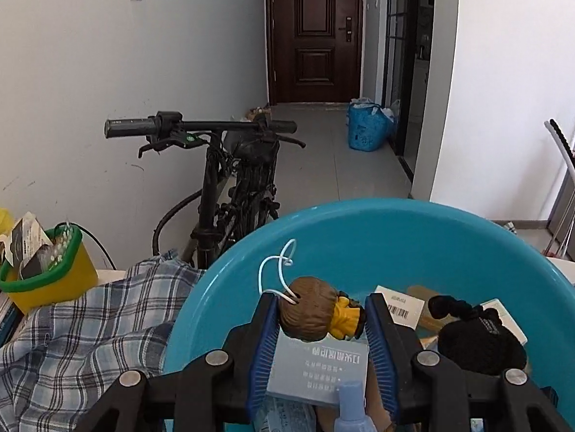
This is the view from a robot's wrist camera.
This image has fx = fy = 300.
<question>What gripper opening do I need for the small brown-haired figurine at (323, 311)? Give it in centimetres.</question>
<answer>3.3 cm</answer>
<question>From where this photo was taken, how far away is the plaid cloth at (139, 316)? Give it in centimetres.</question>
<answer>27.9 cm</answer>
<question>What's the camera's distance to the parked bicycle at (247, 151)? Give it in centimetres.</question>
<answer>96.1 cm</answer>
